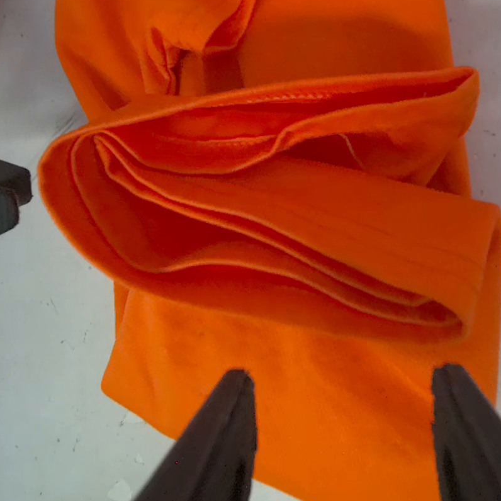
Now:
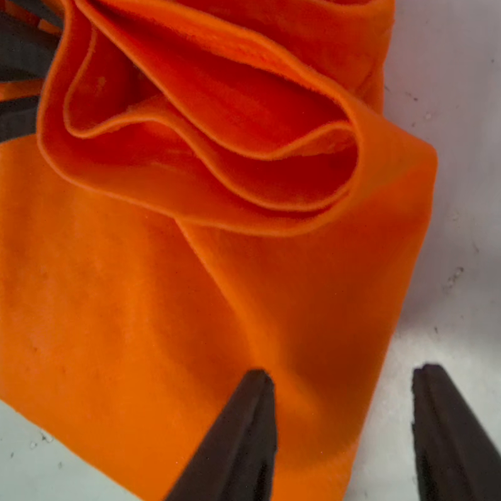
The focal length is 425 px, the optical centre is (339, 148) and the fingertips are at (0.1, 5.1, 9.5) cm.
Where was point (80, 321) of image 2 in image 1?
[242, 365]
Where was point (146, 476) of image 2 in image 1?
[320, 486]
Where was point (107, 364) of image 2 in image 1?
[273, 397]
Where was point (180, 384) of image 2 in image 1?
[343, 403]
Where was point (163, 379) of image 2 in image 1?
[328, 402]
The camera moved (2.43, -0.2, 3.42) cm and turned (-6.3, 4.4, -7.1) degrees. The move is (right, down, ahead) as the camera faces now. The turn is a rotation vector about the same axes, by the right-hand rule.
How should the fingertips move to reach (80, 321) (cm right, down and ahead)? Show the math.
Same point in image 1: (242, 365)
Lens distortion: small
Without the rotation = (242, 365) rotated by (6.3, -4.4, 7.1) degrees = (190, 298)
Disparity in x = 190 − 80 = 110 px
Pixels from centre = 190 − 339 = -149 px
Depth = (focal length × move right − pixels from centre × move ahead) ÷ disparity = (425 × 2.43 − (-149) × 3.42) ÷ 110 = (1032.75 − (-509.58)) ÷ 110 = 1542.33 ÷ 110 = 14.0 cm
Right of the camera ≈ -8.6 cm
Down from the camera ≈ 5.3 cm
From the fingertips = (right, down, depth) − fingertips = (-8.6, 5.3, 14.0) − (0.1, 5.1, 9.5) = (-8.7, 0.2, 4.5) cm
Between the fingers? no
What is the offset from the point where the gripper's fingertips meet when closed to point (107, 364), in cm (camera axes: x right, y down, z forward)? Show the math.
Same point in image 1: (273, 397)
Lens distortion: small
Without the rotation = (273, 397) rotated by (6.3, -4.4, 7.1) degrees = (217, 330)
Disparity in x = 217 − 107 = 110 px
Pixels from centre = 217 − 339 = -122 px
Depth = (focal length × move right − pixels from centre × move ahead) ÷ disparity = (425 × 2.43 − (-122) × 3.42) ÷ 110 = (1032.75 − (-417.24)) ÷ 110 = 1449.99 ÷ 110 = 13.2 cm
Right of the camera ≈ -7.2 cm
Down from the camera ≈ 6.3 cm
From the fingertips = (right, down, depth) − fingertips = (-7.2, 6.3, 13.2) − (0.1, 5.1, 9.5) = (-7.3, 1.2, 3.7) cm
Between the fingers? no
